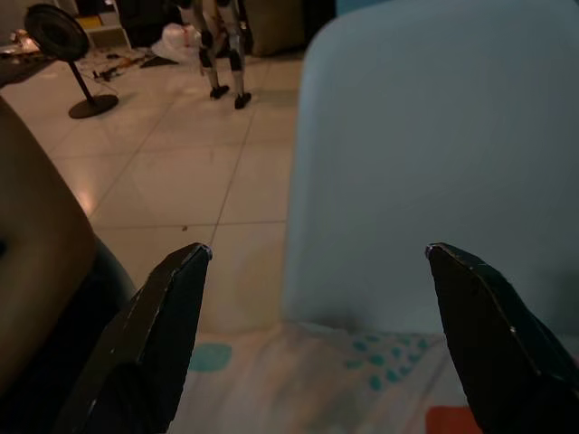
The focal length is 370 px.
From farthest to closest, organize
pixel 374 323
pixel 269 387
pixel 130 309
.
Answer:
pixel 374 323
pixel 269 387
pixel 130 309

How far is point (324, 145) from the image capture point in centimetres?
32.9

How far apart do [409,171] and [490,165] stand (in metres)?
0.08

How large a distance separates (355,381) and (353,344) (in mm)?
43

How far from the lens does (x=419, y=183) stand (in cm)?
35.8

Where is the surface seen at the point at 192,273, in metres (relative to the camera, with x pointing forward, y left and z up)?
(0.091, 0.025, -0.014)

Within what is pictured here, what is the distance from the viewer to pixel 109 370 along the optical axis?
0.199 feet

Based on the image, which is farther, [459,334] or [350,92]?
[350,92]

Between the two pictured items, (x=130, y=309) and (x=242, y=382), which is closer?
(x=130, y=309)

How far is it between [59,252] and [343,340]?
282mm

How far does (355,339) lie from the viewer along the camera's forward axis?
366 mm

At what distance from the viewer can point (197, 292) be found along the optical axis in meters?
0.10

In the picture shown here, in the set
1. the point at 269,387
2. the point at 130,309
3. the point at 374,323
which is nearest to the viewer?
the point at 130,309

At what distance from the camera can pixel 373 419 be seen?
296 millimetres

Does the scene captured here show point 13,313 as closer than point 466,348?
No

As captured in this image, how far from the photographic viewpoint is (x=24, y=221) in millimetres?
331

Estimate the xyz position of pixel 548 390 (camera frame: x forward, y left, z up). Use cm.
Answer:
(6.3, -4.4, -3.0)

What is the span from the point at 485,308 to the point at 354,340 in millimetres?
304

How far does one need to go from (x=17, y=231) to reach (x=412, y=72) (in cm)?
38.3

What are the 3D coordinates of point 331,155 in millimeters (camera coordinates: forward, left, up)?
(334, -36, 55)

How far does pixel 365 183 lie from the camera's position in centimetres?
35.0

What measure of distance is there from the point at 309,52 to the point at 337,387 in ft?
0.95

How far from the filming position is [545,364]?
0.211ft
